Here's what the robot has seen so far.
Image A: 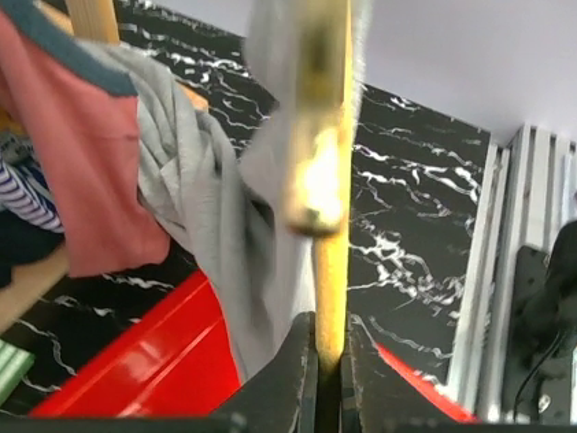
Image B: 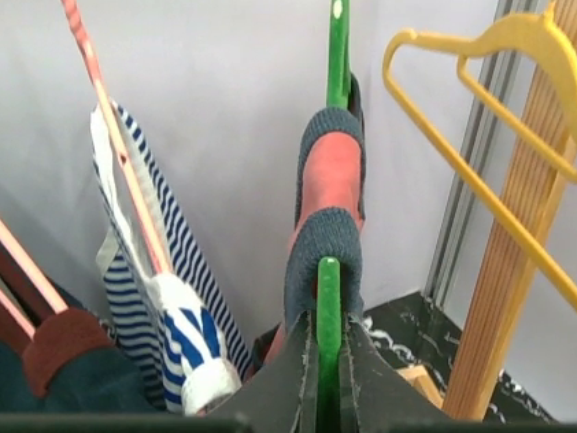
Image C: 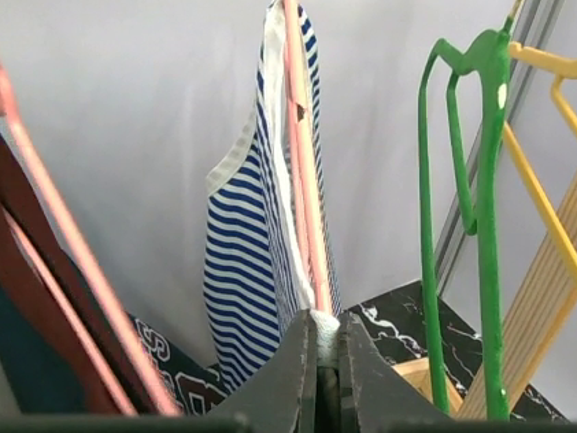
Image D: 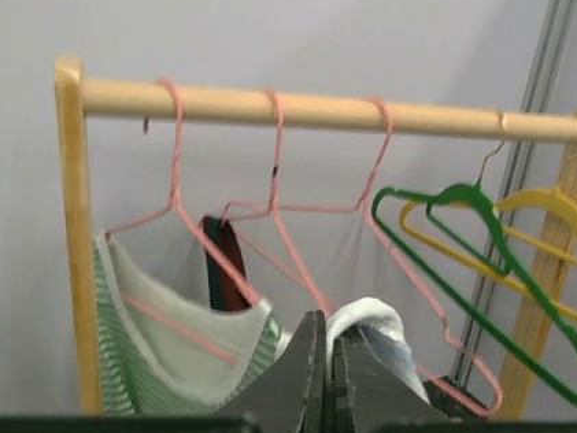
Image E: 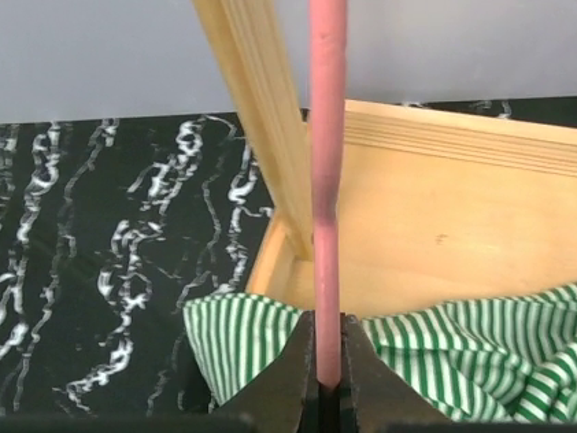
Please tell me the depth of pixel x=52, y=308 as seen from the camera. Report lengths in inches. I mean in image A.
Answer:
18.7
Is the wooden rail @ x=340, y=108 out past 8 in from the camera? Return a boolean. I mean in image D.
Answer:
True
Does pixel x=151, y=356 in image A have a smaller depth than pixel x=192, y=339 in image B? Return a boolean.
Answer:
False
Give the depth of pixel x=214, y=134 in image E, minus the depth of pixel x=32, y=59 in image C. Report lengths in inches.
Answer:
7.6
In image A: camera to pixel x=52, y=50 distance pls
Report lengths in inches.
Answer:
11.5
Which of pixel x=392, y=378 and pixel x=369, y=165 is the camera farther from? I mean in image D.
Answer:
pixel x=369, y=165
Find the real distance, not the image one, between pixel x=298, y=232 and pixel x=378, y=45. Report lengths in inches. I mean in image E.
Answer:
7.4
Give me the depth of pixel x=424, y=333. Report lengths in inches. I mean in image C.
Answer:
29.7
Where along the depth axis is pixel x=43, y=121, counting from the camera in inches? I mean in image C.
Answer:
15.9
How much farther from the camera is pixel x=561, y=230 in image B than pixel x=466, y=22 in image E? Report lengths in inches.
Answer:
6.2
